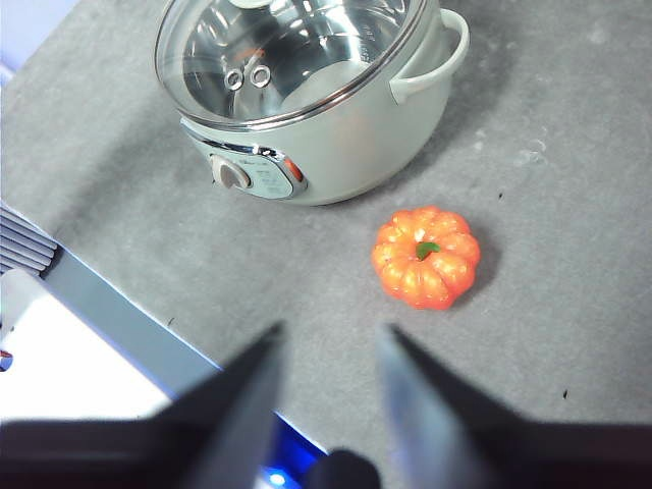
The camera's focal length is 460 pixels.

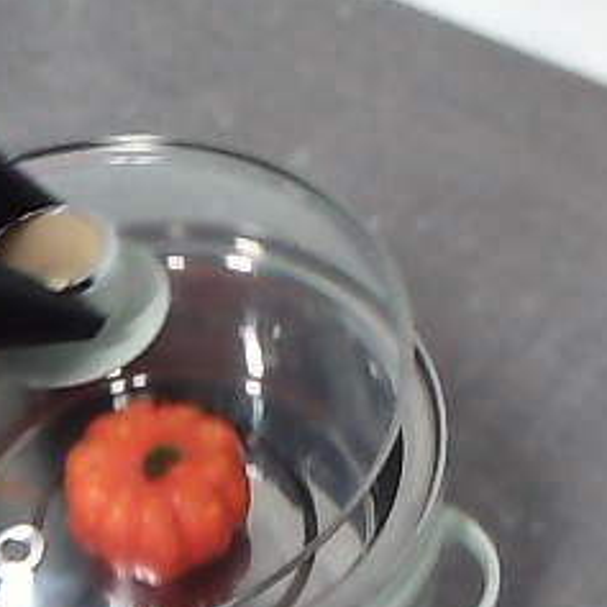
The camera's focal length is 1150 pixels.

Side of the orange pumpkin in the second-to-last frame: right.
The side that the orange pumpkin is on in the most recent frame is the left.
